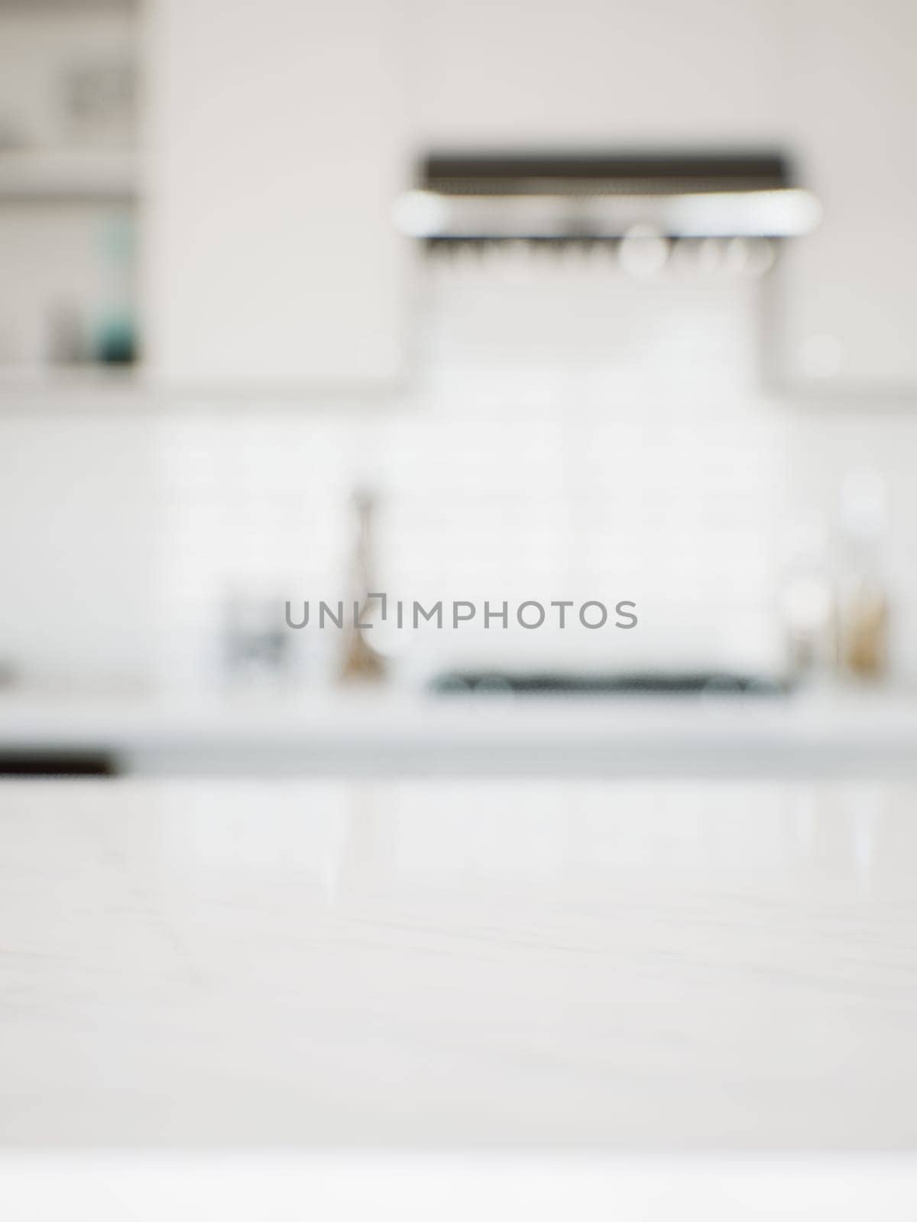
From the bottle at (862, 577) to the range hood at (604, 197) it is 0.94 metres.
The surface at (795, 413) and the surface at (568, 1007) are 1.90 metres apart.
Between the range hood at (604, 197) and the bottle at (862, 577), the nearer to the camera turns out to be the range hood.
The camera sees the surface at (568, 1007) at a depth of 1.19 metres.
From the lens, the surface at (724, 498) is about 2.85 metres away.
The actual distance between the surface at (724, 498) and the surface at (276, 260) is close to 1.02 metres.
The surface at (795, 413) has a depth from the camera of 2.84 metres.
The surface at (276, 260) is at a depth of 2.53 metres.
